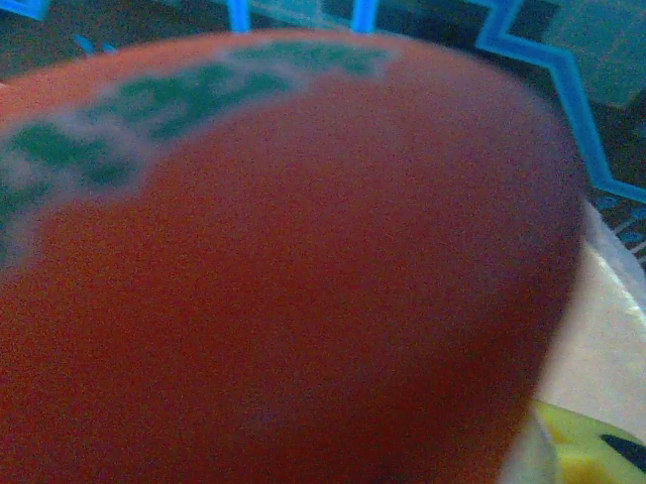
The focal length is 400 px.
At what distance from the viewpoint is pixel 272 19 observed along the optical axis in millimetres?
355

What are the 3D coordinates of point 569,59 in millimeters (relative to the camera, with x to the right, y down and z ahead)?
(188, -143, 300)

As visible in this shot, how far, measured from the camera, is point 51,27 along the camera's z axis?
45.6 cm

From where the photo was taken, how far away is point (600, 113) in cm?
32.8

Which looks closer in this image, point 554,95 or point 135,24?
point 554,95

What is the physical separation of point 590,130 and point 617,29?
9.1cm

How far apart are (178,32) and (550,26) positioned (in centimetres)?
34.1

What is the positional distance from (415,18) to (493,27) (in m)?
0.06

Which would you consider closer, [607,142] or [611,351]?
[611,351]

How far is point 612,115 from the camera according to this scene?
0.33 meters

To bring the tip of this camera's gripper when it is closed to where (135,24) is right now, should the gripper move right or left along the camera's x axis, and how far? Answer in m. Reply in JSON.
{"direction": "left", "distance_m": 0.200}

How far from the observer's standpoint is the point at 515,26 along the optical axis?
0.963ft

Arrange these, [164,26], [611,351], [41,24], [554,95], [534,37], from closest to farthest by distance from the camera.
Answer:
[611,351] < [534,37] < [554,95] < [164,26] < [41,24]

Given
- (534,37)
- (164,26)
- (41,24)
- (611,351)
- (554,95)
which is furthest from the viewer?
(41,24)

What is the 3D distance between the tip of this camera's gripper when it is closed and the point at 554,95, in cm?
34.3

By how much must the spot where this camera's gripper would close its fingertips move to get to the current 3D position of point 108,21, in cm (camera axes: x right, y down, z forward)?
(-23.3, -27.5, 32.6)

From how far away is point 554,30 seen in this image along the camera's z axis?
287mm

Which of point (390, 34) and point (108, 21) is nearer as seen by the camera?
point (390, 34)

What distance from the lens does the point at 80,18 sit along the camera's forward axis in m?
0.43

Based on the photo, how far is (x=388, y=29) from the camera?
32.8 centimetres

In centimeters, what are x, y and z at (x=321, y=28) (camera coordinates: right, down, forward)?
(-0.3, -19.2, 34.6)

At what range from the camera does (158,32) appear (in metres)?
0.41

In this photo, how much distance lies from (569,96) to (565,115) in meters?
0.02

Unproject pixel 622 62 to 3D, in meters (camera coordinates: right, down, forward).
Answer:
(0.220, -0.136, 0.289)

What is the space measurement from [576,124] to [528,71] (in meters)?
0.07

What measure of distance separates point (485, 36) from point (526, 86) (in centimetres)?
5.7
